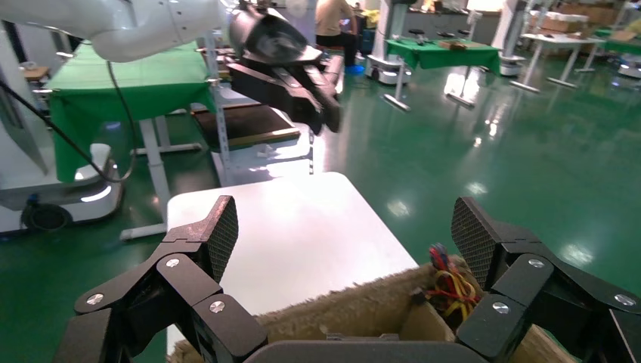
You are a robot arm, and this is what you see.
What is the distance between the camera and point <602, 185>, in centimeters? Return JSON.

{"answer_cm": 245.3}

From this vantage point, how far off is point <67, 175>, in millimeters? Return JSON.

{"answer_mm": 1263}

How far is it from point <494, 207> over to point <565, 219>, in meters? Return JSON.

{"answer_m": 0.431}

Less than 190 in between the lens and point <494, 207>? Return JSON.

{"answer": true}

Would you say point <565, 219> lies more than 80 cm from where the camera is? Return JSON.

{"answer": true}

